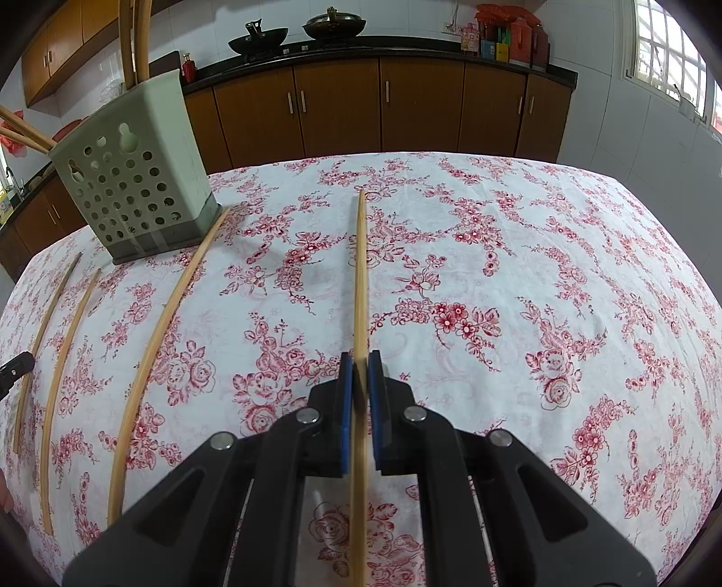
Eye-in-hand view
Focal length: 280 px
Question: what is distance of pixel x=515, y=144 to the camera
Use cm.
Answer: 121.4 cm

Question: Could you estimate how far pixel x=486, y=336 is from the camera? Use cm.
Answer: 13.6 cm

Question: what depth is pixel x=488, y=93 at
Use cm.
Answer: 99.6 cm

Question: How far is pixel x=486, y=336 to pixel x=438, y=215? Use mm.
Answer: 112 mm

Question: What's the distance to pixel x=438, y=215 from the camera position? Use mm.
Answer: 209 mm

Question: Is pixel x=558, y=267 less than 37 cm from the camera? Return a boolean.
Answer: true

